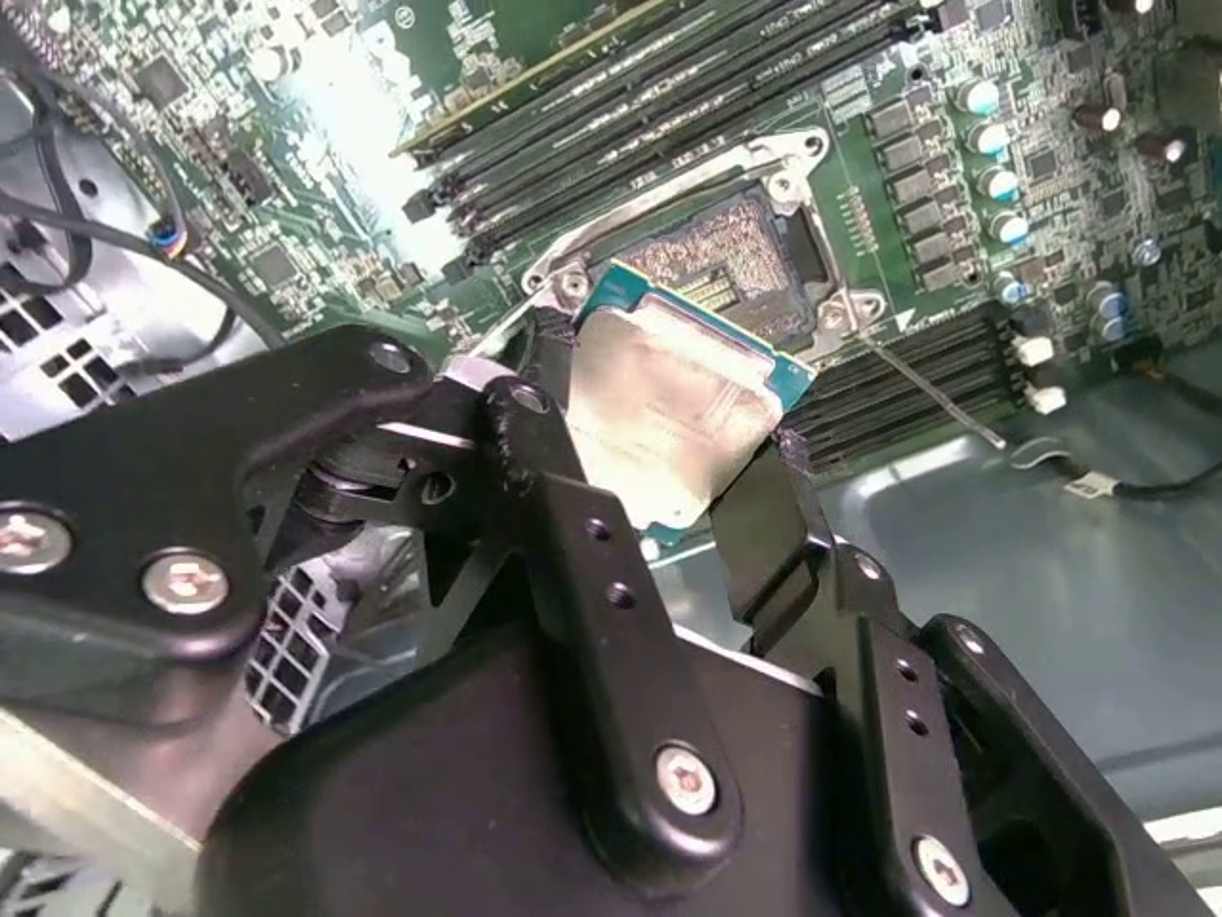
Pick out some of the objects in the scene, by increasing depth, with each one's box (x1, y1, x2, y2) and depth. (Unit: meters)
1. black RAM slot: [433, 0, 787, 203], 0.208 m
2. black RAM slot: [454, 0, 882, 212], 0.209 m
3. black RAM slot: [466, 8, 913, 266], 0.216 m
4. black cable: [31, 65, 187, 233], 0.219 m
5. green motherboard: [34, 0, 1222, 373], 0.228 m
6. black cable: [1043, 365, 1222, 502], 0.230 m
7. black cable: [4, 99, 94, 296], 0.233 m
8. metal CPU socket: [611, 187, 827, 352], 0.238 m
9. black cable: [0, 189, 284, 348], 0.247 m
10. black RAM slot: [785, 309, 1023, 474], 0.266 m
11. black cable: [115, 308, 239, 376], 0.276 m

